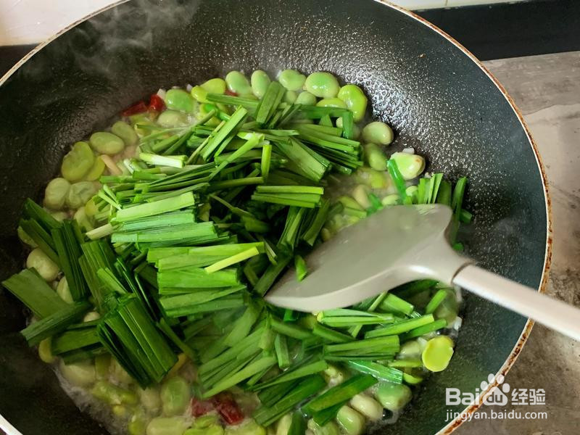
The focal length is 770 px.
The depth of the spot at (579,175) is 0.481 m.
The depth of the fava bean near (113,394) is 0.387 m.
The depth of the spot at (32,251) is 0.425 m.
Relative to the camera, the spot at (533,215) sits at a depth of 0.393 m.
A straight line from the spot at (579,175) to the fava bean near (113,394) would be 0.309 m long.
The spot at (449,143) appears at a camera distance of 0.451 m.
The direct distance between the spot at (32,251) and the spot at (533,215) works out to 0.270 m.
